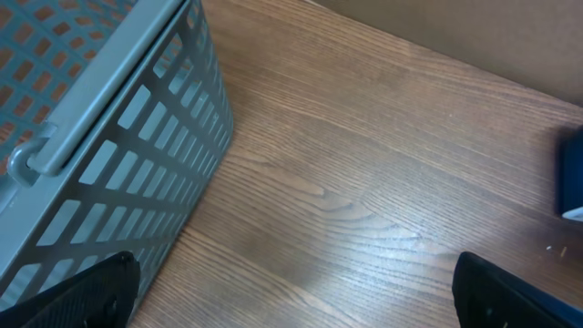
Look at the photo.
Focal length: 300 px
### Need depth of point (406, 34) from the camera.
A. 0.432 m
B. 0.292 m
A. 0.432 m

### Tell me the distance from the viewpoint to point (340, 97).
A. 0.832 m
B. 3.276 m
C. 1.651 m
D. 0.420 m
D. 0.420 m

### Distance of point (363, 201) from camera < 0.8 m?
A. No
B. Yes
B. Yes

### Can you tell how far point (446, 249) is from the camera?
A. 1.365 m
B. 0.362 m
C. 0.703 m
B. 0.362 m

### Would you say point (395, 158) lies more than 0.17 m from where the camera is?
A. No
B. Yes
B. Yes

### distance camera point (173, 92)
A. 0.206 m
B. 0.097 m
A. 0.206 m

